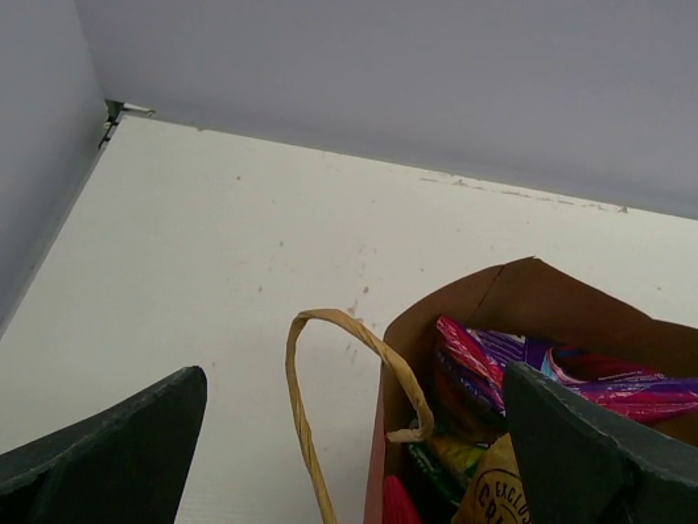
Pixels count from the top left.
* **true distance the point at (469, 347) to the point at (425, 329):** 0.023 metres
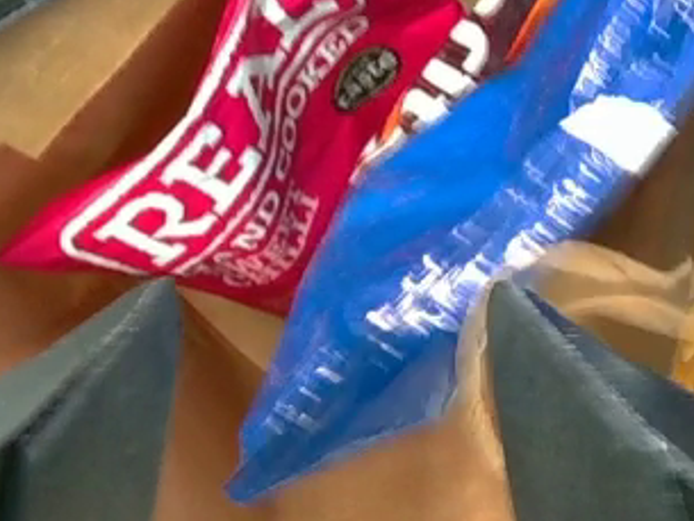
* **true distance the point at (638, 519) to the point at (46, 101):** 0.215 metres
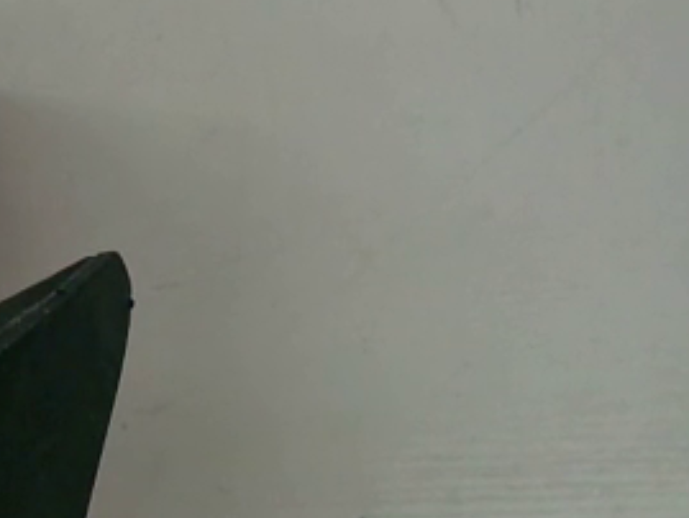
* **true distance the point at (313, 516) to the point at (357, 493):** 0.020 metres
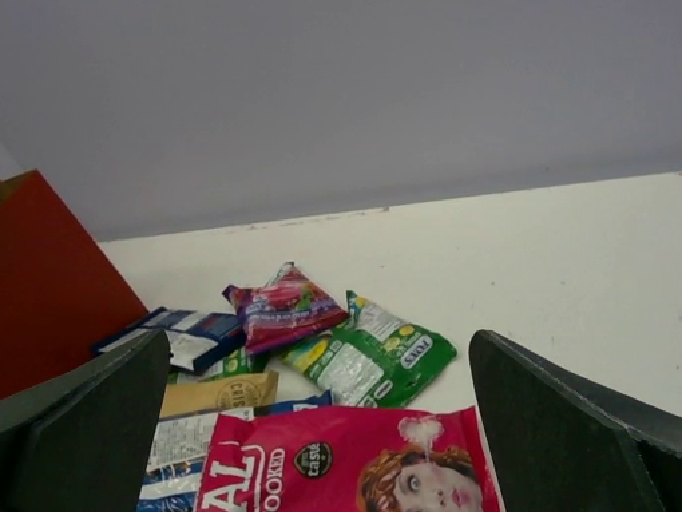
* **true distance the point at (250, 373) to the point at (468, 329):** 0.241 metres
